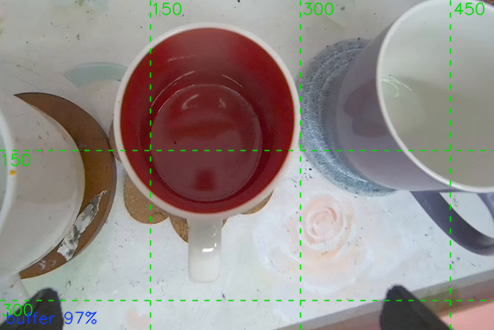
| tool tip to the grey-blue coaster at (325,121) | 16 centimetres |
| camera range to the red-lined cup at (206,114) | 23 centimetres |
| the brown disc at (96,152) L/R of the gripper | Left |
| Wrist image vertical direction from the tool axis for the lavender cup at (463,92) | Up |
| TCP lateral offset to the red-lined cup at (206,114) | Left: 1 centimetre |
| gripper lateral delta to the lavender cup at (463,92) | Right: 14 centimetres |
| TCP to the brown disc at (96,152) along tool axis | 13 centimetres |
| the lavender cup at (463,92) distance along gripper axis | 12 centimetres |
